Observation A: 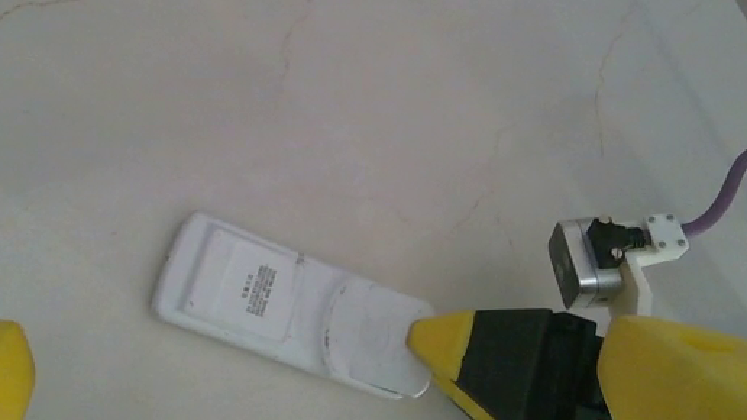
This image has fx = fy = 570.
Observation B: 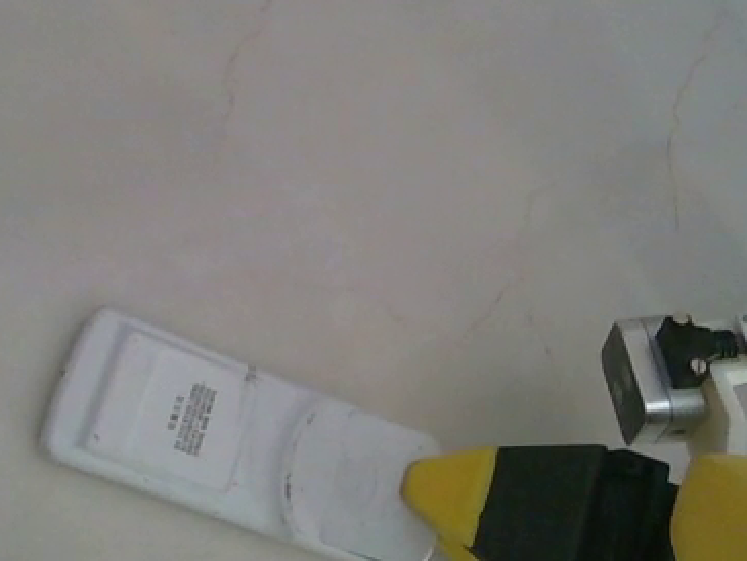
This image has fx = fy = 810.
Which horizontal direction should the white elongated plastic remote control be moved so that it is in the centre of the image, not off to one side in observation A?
right
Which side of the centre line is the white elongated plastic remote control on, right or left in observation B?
left
